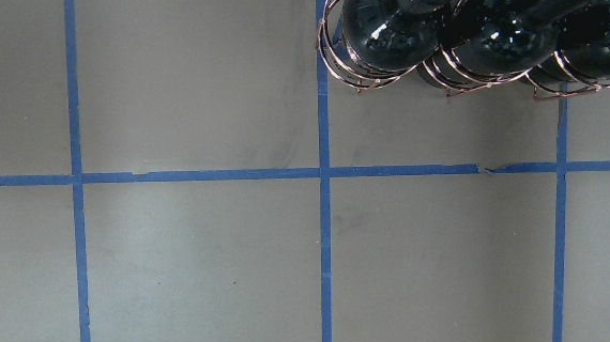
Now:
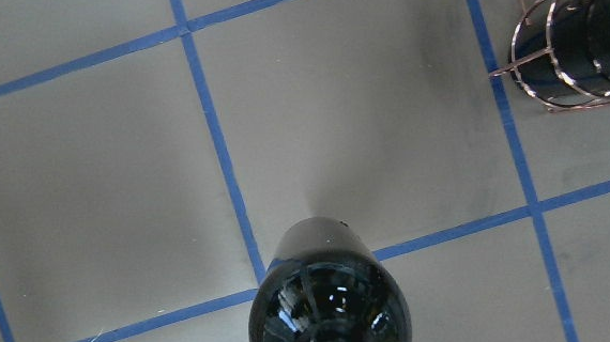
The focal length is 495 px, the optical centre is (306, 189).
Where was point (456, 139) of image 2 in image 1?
[275, 95]
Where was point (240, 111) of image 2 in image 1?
[96, 15]
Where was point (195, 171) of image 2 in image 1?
[42, 56]
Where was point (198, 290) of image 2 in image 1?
[18, 162]
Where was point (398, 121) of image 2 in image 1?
[231, 65]
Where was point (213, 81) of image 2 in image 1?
out of view
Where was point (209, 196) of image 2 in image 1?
[49, 82]
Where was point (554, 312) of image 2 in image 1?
[318, 264]
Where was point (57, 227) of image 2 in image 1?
out of view
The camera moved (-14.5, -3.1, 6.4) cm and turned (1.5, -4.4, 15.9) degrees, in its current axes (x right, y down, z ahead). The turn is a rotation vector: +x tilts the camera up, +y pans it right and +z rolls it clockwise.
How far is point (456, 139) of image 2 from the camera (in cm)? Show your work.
Match in image 1: (275, 95)
Lens distortion: small
Without the rotation = (275, 95) rotated by (-1.5, 4.4, -15.9) degrees = (290, 115)
Shift in x = 290 − 456 = -166 px
Pixels from centre = 290 − 306 = -16 px
Depth = (focal length × move right − pixels from centre × move ahead) ÷ shift = (495 × (-14.5) − (-16) × 6.4) ÷ (-166) = (-7177.5 − (-102.4)) ÷ (-166) = -7075.1 ÷ (-166) = 42.6 cm
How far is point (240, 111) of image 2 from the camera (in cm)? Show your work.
Match in image 1: (96, 15)
Lens distortion: small
Without the rotation = (96, 15) rotated by (-1.5, 4.4, -15.9) degrees = (105, 91)
Shift in x = 105 − 240 = -135 px
Pixels from centre = 105 − 306 = -201 px
Depth = (focal length × move right − pixels from centre × move ahead) ÷ shift = (495 × (-14.5) − (-201) × 6.4) ÷ (-135) = (-7177.5 − (-1286.4)) ÷ (-135) = -5891.1 ÷ (-135) = 43.6 cm
